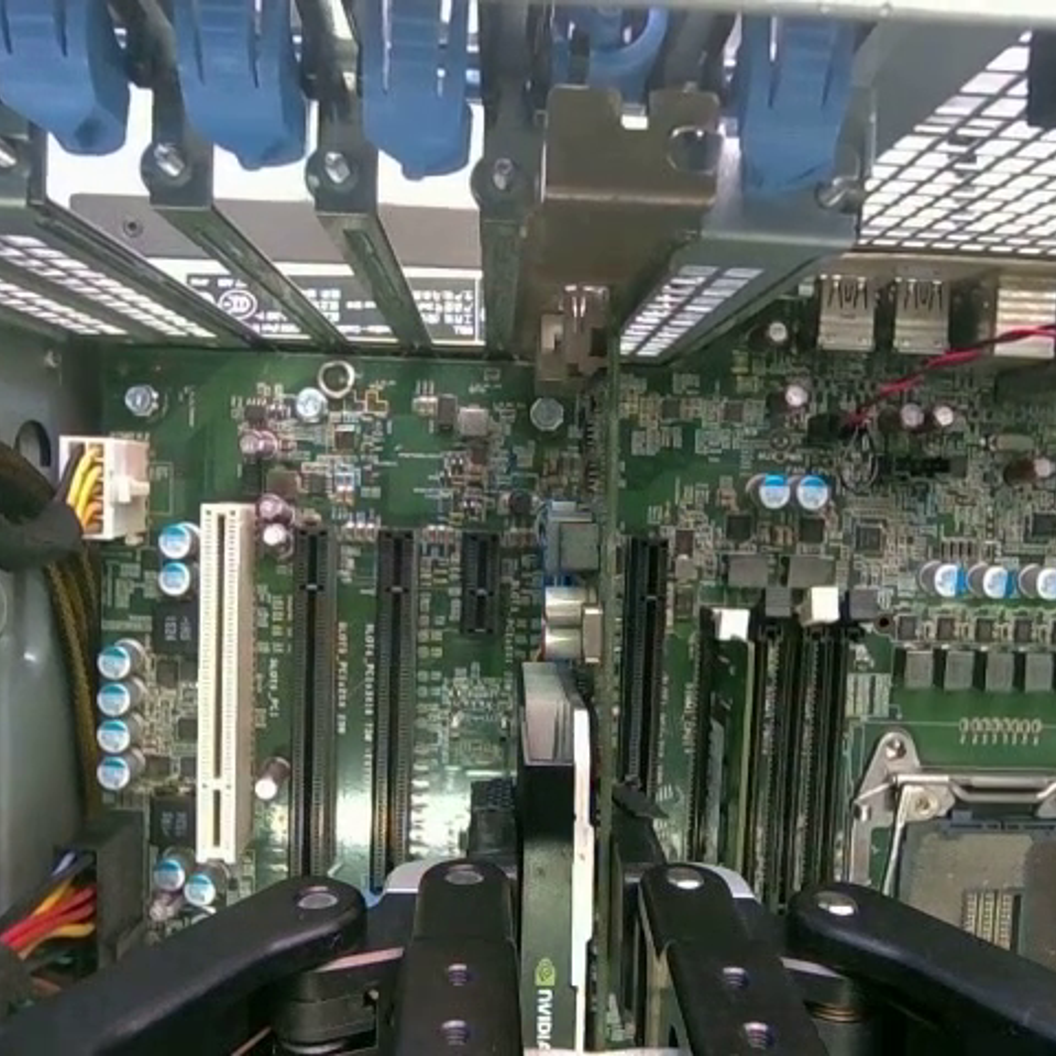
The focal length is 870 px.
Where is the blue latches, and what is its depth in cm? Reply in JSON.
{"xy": [408, 64], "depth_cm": 9.1}
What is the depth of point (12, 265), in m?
0.135
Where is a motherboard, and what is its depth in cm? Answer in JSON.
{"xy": [914, 507], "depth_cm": 22.0}
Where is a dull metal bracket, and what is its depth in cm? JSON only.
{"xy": [588, 210], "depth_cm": 10.3}
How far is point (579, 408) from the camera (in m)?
0.217
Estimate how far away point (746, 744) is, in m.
0.220
